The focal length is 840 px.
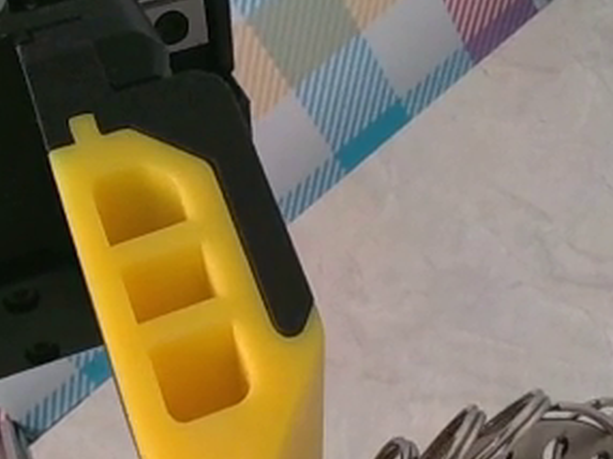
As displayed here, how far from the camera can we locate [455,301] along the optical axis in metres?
0.642

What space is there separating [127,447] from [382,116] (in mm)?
428

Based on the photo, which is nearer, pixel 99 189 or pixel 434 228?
pixel 99 189

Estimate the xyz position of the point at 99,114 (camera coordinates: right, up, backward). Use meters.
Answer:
(-0.028, 0.015, -0.113)

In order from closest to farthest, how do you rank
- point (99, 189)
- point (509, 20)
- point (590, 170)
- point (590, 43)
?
point (99, 189) < point (590, 170) < point (590, 43) < point (509, 20)

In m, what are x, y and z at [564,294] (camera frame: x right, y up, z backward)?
(0.178, -0.046, -0.595)

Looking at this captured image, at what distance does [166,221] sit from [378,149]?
2.392 feet

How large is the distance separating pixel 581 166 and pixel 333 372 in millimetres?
249

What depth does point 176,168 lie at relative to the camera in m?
0.109

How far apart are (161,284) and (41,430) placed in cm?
81.6

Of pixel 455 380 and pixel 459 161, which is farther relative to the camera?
pixel 459 161

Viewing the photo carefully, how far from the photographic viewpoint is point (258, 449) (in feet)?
0.307

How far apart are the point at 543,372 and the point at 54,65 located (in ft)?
1.622

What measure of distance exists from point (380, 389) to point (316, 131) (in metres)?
0.339

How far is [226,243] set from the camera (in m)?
0.105

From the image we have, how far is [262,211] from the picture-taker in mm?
108

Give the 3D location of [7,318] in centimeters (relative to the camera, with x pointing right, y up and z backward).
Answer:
(-5.4, -1.6, -14.7)

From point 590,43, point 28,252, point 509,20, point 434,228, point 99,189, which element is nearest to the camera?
point 99,189

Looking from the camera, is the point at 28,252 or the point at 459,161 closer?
the point at 28,252

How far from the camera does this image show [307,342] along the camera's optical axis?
3.96 inches

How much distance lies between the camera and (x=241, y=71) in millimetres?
815

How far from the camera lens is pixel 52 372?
853 mm

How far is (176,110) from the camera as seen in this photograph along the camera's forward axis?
114 millimetres
